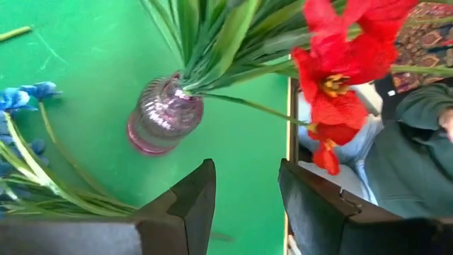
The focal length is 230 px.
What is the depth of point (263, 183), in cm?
33.9
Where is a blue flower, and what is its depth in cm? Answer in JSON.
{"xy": [41, 91], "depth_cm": 21.8}
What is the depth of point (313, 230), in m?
0.07
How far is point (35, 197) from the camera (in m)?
0.20
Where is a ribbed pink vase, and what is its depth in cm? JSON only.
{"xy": [167, 112], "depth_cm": 19.7}
